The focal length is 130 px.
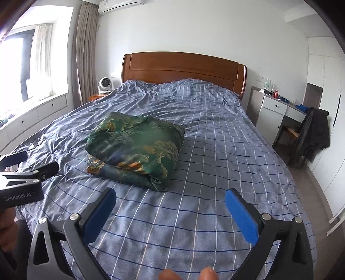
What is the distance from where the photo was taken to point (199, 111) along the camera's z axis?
979 millimetres

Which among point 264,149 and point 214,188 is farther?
point 264,149

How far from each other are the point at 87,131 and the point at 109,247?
1.935ft

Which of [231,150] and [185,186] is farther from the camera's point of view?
[231,150]

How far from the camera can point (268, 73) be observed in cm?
134.8

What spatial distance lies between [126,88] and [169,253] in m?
1.593

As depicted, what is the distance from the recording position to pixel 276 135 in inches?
55.18

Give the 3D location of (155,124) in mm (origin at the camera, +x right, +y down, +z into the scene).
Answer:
(-53, -81, 460)

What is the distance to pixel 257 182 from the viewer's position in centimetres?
39.6

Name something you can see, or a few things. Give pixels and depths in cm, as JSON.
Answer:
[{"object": "headboard", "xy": [183, 66], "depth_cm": 151.5}]

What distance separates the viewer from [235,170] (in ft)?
1.454

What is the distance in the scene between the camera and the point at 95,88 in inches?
79.58

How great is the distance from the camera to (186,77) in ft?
5.165

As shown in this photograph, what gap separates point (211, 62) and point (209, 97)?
24.42 inches

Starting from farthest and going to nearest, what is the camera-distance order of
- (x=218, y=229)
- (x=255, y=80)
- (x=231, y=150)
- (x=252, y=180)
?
(x=255, y=80)
(x=231, y=150)
(x=252, y=180)
(x=218, y=229)

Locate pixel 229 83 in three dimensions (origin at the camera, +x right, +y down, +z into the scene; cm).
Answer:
(77.8, -84.8, 149.9)

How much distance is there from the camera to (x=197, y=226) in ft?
0.831

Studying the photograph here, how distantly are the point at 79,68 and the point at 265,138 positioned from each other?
3010mm
